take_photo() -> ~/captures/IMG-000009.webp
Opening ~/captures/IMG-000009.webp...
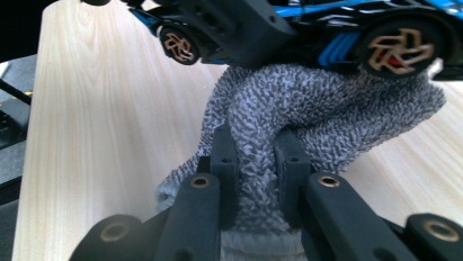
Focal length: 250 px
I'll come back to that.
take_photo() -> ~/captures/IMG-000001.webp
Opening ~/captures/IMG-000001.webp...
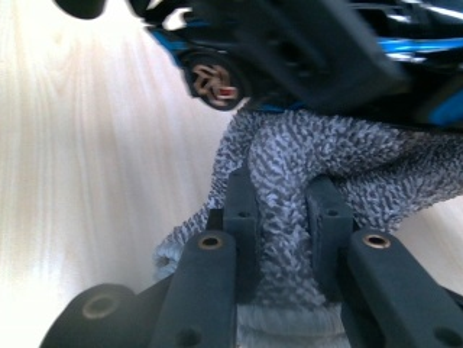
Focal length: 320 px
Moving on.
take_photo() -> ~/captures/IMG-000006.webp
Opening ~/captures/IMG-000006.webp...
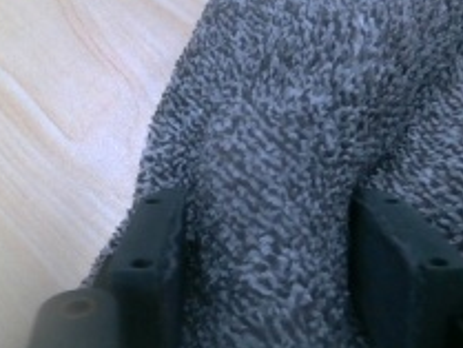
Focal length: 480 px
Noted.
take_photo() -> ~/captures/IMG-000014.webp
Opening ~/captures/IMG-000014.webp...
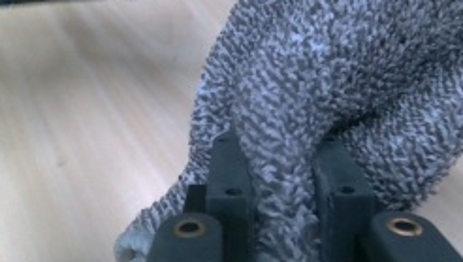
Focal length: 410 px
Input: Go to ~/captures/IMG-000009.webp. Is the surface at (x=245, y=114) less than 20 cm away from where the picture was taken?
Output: yes
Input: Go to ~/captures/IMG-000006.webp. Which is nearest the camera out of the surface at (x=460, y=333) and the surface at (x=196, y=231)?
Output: the surface at (x=460, y=333)
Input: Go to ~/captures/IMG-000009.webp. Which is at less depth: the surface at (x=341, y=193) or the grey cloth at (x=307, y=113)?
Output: the surface at (x=341, y=193)
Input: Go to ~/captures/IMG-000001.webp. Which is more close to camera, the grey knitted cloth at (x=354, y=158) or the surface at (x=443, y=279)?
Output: the grey knitted cloth at (x=354, y=158)
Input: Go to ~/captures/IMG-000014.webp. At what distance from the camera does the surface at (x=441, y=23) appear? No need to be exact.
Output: 9 cm
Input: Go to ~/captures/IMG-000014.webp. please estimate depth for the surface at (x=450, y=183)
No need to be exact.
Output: 17 cm
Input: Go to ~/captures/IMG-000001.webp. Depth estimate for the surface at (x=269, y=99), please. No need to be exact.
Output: 9 cm
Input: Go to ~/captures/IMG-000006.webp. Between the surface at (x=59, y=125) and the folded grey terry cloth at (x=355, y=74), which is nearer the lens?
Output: the folded grey terry cloth at (x=355, y=74)
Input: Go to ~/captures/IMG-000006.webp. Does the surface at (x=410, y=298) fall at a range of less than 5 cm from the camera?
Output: no
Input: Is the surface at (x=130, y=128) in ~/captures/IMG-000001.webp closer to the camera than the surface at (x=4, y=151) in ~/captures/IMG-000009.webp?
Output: yes
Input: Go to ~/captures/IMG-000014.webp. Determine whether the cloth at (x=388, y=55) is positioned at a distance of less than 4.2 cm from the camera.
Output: no
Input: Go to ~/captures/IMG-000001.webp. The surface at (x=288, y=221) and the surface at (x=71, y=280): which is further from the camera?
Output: the surface at (x=71, y=280)
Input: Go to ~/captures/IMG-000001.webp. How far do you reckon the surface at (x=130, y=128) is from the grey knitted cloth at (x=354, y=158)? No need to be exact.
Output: 18 cm
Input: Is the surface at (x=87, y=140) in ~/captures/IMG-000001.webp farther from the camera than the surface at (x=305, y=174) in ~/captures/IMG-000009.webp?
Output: yes
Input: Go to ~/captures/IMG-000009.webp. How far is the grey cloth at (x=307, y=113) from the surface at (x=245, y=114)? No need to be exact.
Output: 2 cm
